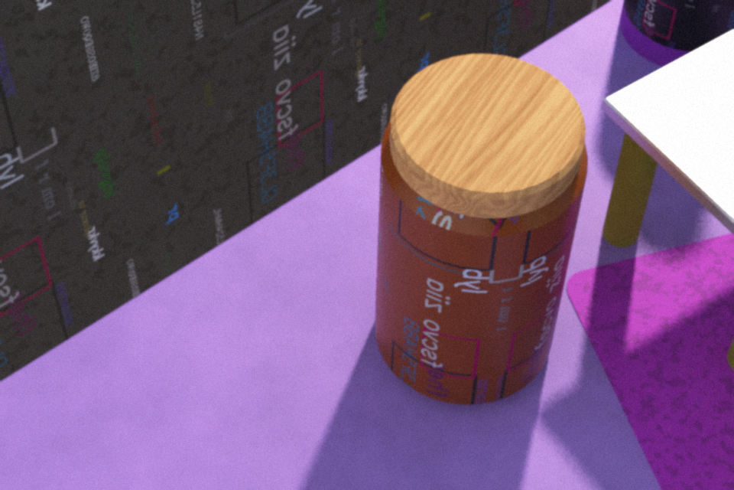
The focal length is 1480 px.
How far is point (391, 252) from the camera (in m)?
0.610
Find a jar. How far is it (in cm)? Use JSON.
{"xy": [476, 225], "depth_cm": 56.5}
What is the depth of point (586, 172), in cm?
58.5
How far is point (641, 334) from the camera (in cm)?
69.5
